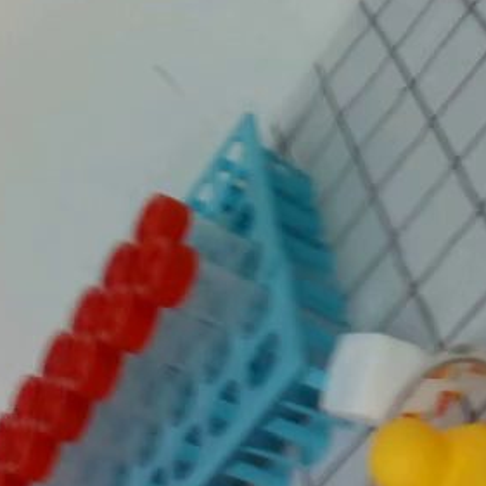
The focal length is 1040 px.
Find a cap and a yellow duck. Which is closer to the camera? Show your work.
Cap: pixel (166, 218), depth ≈ 46.8 cm
Yellow duck: pixel (459, 473), depth ≈ 35.1 cm
Comparison: 35.1 < 46.8
Answer: yellow duck
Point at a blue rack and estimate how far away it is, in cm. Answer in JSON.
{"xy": [251, 422], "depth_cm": 43.9}
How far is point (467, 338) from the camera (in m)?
0.41
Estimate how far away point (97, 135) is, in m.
0.65
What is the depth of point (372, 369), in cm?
41.7
